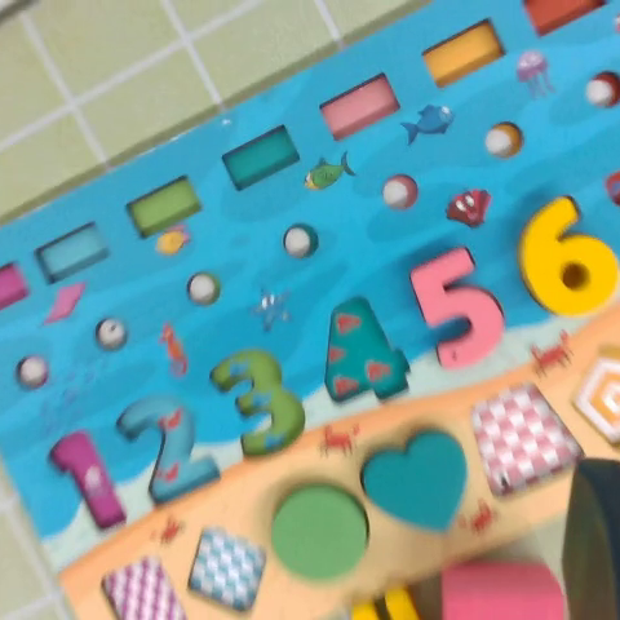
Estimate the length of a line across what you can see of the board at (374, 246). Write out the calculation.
Real size ≈ 17.8 cm
Edges: (287, 79), (524, 532)
Size in pixels = √((524 − 287)² + (532 − 79)²) = 511 px
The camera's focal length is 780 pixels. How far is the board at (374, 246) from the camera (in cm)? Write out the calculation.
Depth = focal length × real size ÷ size in pixels = 780 × 17.8 ÷ 511 = 27.2 cm
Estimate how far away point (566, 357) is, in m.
0.27
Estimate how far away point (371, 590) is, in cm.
27.7
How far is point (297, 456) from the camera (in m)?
0.28
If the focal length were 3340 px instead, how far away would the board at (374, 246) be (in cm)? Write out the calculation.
Depth = focal length × real size ÷ size in pixels = 3340 × 17.8 ÷ 511 = 116.3 cm
